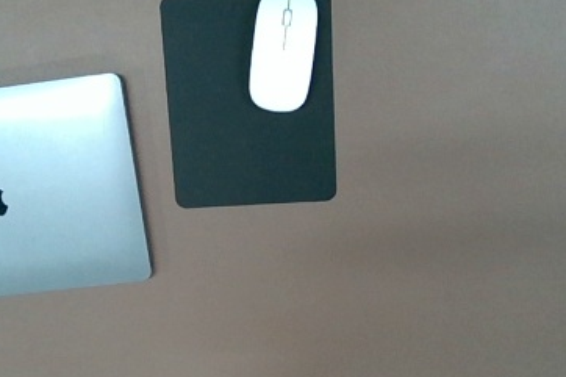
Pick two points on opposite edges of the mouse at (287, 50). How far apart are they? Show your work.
Physical span ≈ 5.6 cm
Opposite edges: (254, 46), (313, 53)
Span in the image = √((313 - 254)² + (53 - 46)²) = 59 px
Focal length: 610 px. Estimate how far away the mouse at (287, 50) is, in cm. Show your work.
Depth = focal length · physical span / span in the image = 610 · 5.6 / 59 = 57.9 cm
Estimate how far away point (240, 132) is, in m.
0.607
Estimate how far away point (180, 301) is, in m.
0.646
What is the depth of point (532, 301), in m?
0.642
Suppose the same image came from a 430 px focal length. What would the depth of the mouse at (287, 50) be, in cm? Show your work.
Depth = focal length · physical span / span in the image = 430 · 5.6 / 59 = 40.8 cm
